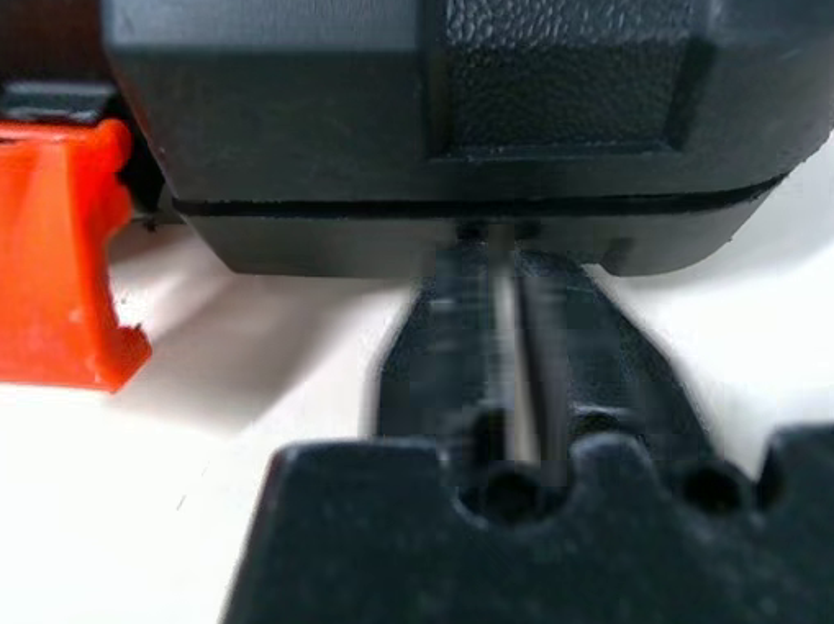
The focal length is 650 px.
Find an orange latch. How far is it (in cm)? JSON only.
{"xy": [33, 200], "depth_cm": 7.7}
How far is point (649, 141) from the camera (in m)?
0.083
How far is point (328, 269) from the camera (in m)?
0.116
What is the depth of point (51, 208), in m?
0.077
